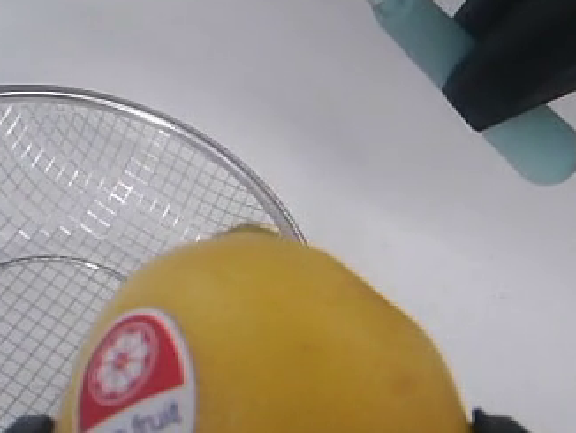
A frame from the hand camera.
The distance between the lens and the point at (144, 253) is 38.6 centimetres.
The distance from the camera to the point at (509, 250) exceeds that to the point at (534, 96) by 26.2 centimetres.
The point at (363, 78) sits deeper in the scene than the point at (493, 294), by 9.0 centimetres.
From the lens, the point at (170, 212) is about 38.3 centimetres away.
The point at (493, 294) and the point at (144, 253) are 19.6 centimetres apart.
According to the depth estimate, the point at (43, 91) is 35.2 centimetres from the camera.
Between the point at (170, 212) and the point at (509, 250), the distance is 21.3 centimetres.
